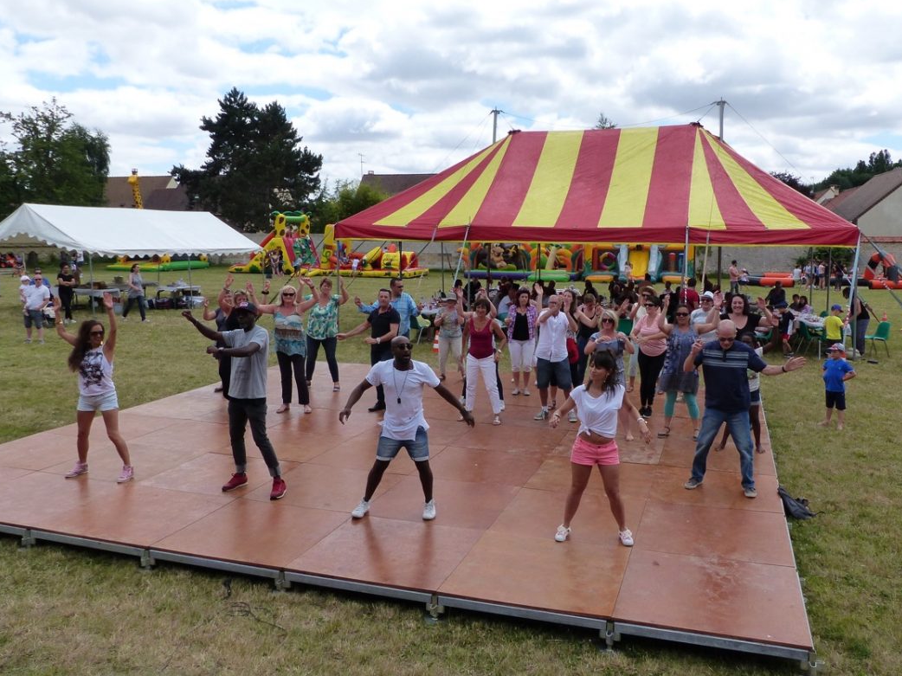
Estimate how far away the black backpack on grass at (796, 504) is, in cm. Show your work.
Edge pixels: (778, 493), (816, 514)
Physical size ≈ 36.7 cm
Apparent size = √((816 - 778)² + (514 - 493)²) = 43 px
Focal length ≈ 720 px
Depth = focal length × physical size / apparent size = 720 × 36.7 / 43 = 614.5 cm
